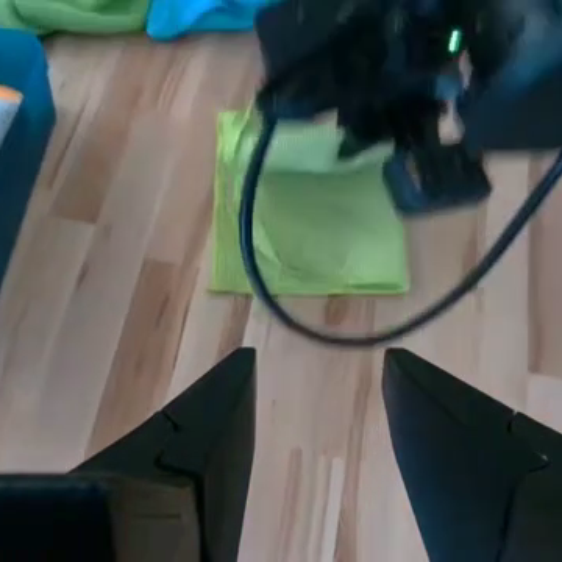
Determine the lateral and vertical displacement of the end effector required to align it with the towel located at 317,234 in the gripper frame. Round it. 2cm right, then 5cm down.
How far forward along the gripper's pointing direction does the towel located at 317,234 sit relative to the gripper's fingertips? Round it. 30cm.
